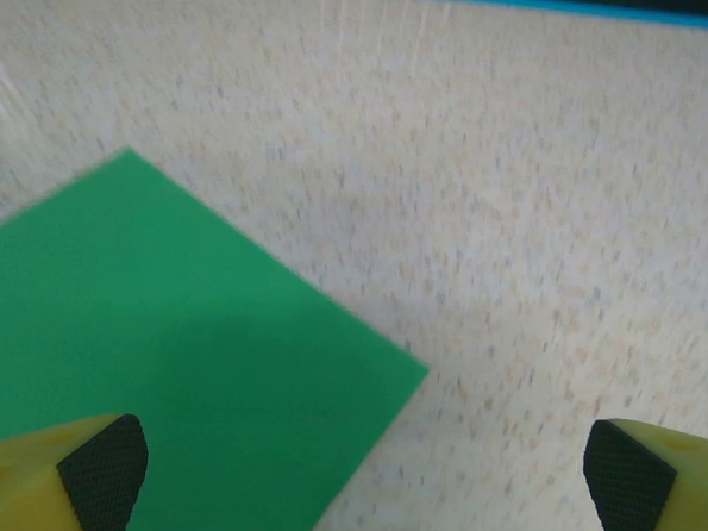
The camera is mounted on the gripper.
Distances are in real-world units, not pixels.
Operator: Measure the straight-line distance from the point at x=74, y=461 to the point at x=242, y=367. Roughly is fine.
Robot: 110 millimeters
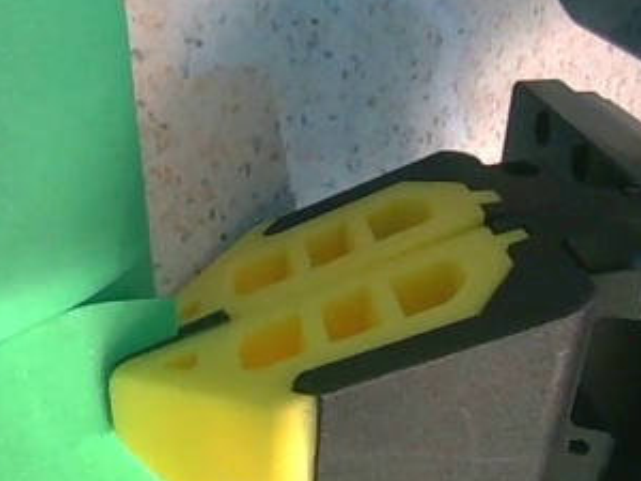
Operator: Measure the straight-line distance from the point at x=77, y=154 to the point at x=321, y=249. Roughly is fine.
Robot: 45 millimeters
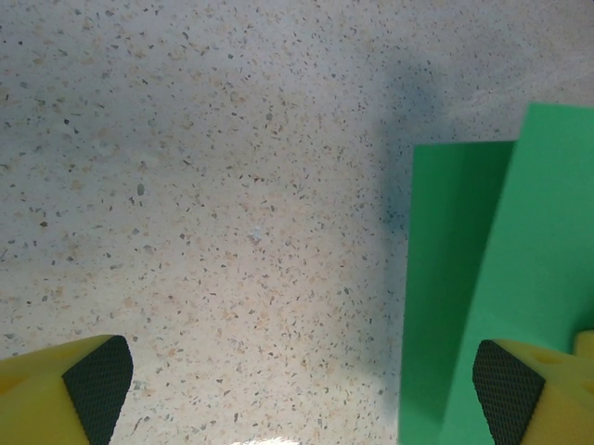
Operator: Measure the straight-line distance from the point at x=554, y=19 to the point at x=272, y=374. Roughly is fine.
Robot: 543 millimeters
